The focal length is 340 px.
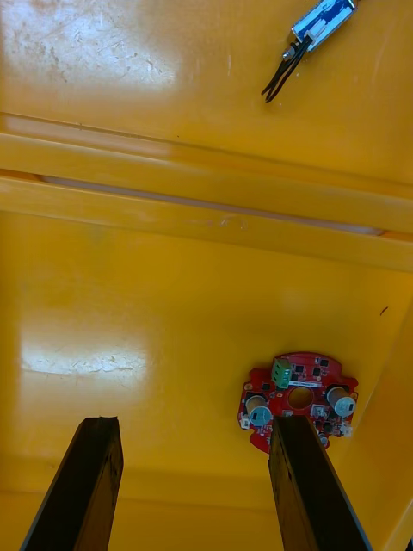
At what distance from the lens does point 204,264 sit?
0.225m

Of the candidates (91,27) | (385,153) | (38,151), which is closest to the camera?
(38,151)

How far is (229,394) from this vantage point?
0.867 feet

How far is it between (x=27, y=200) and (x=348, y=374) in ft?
0.821

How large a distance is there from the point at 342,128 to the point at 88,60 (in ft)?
0.485

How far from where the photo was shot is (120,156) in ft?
0.454

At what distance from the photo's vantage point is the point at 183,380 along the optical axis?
0.258 m

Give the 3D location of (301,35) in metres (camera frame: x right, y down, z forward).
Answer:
(0.053, -0.118, 0.170)

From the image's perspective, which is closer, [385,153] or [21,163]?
[21,163]

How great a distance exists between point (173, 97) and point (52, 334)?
17.7 centimetres

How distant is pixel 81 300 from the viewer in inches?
9.12

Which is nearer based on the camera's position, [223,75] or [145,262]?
[223,75]

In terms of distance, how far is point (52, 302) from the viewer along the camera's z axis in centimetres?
23.2

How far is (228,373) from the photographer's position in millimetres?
257

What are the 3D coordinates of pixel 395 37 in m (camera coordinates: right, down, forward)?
(0.107, -0.124, 0.181)

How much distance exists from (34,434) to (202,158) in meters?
0.254

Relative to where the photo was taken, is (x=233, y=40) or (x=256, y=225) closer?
(x=256, y=225)

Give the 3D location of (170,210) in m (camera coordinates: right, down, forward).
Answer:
(-0.012, -0.024, 0.146)

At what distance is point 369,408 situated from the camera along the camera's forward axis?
270mm

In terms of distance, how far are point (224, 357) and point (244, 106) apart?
0.558 ft

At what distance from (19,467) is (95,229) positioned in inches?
8.87

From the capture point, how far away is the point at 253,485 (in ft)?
0.988

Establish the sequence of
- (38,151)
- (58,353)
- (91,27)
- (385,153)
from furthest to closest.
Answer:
(58,353), (385,153), (91,27), (38,151)
